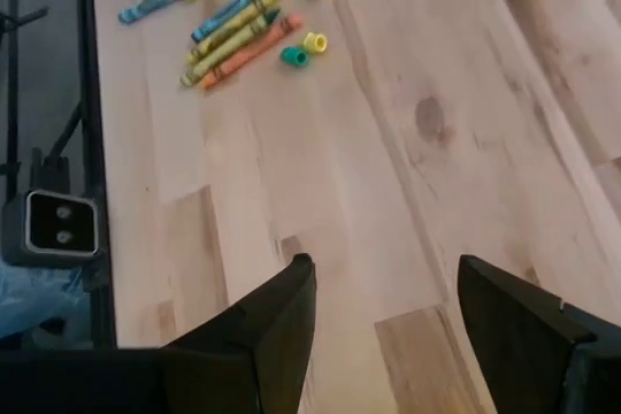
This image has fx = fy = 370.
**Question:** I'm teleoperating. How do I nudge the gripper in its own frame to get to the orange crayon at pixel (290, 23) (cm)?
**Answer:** Left 5.9 centimeters / up 8.6 centimeters / forward 20.0 centimeters.

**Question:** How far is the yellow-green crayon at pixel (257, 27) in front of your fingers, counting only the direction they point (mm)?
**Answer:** 209 millimeters.

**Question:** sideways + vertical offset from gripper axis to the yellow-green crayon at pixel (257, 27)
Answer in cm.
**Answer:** Left 8.6 centimeters / up 8.5 centimeters.

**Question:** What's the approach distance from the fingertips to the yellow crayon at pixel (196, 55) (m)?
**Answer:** 0.218 meters.

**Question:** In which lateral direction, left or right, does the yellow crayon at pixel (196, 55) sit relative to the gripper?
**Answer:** Left.

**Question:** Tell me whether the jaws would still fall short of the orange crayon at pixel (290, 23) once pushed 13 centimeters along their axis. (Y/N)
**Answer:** Y.

